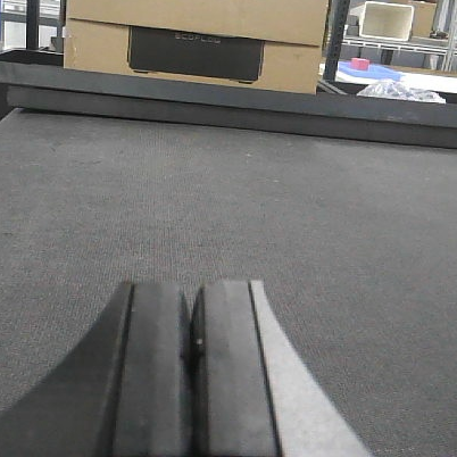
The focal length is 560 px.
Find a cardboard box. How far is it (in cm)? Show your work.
Pixel: (151, 14)
Opposite edges: (67, 5), (324, 33)
Size in pixels = √((324 − 67)² + (33 − 5)²) = 259 px
True size ≈ 44.6 cm
Distance = focal length × true size ÷ size in pixels = 560 × 44.6 ÷ 259 = 96.4 cm
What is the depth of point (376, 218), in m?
0.639
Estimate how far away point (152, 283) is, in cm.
10.8
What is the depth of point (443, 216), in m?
0.671
